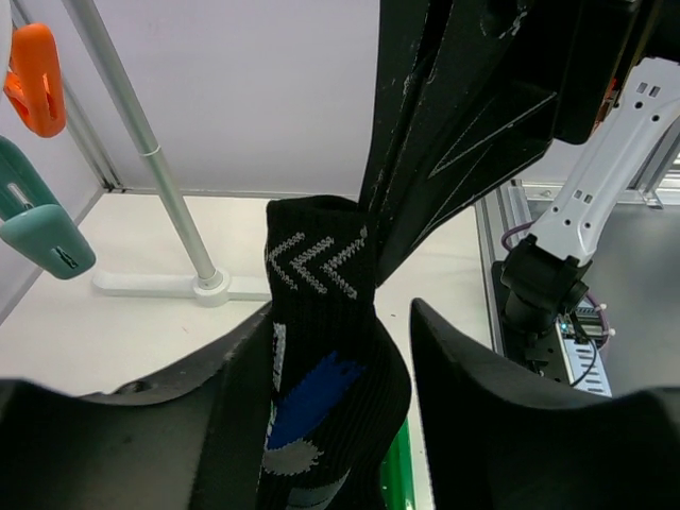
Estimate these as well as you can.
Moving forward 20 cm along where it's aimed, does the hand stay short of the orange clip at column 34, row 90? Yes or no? No.
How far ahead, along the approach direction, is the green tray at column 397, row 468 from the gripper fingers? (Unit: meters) About 0.017 m.
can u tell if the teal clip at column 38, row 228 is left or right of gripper Left.
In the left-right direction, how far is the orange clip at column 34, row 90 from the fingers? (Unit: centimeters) 12.0 cm left.
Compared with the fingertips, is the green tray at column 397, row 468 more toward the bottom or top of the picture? Bottom.
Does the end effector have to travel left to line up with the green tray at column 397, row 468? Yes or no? No.
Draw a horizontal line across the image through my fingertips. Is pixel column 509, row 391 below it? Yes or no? Yes.
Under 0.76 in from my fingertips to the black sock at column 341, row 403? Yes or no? No.
